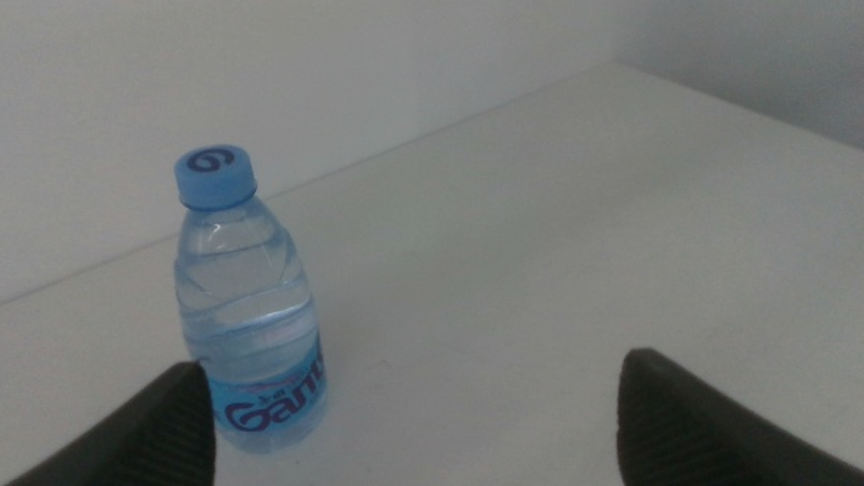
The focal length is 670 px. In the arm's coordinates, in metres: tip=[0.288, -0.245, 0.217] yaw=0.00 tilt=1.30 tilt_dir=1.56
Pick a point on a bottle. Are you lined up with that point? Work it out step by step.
Bottle: at (248, 299)
Going straight down, the gripper lands: below the image
Error right in the image ≈ -0.066 m
Error up in the image ≈ 0.138 m
Image right, in the arm's axes = (cos(yaw), sin(yaw)) = (cos(0.00), sin(0.00)) = (1.000, 0.000)
Image up, in the arm's axes = (-sin(yaw), cos(yaw)) = (0.000, 1.000)
Move = error right × image right + error up × image up = -0.066 × (1.000, 0.000) + 0.138 × (0.000, 1.000) = (-0.066, 0.138) m
Target = tip + move = (0.288, -0.245) + (-0.066, 0.138) = (0.222, -0.107) m
Length of the move = √((-0.066)² + 0.138²) = 0.153 m
Lined up (within 0.02 m)? 0.153 ≥ 0.02, so no
